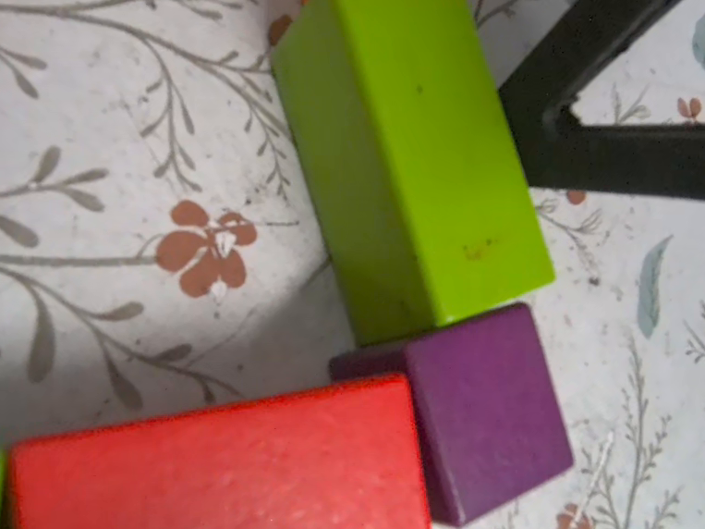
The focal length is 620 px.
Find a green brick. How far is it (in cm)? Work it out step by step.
Pixel: (385, 81)
Opposite edges: (305, 175), (502, 112)
Size in pixels = sqrt((502 - 305)^2 + (175 - 112)^2) = 207 px
Physical size ≈ 3.9 cm
Distance = focal length * physical size / size in pixels = 620 * 3.9 / 207 = 11.7 cm
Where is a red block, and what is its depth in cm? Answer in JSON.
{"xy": [195, 524], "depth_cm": 8.1}
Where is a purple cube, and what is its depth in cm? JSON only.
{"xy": [496, 448], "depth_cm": 10.4}
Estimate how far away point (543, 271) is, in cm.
11.5
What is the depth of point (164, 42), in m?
0.122
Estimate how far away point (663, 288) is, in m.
0.175
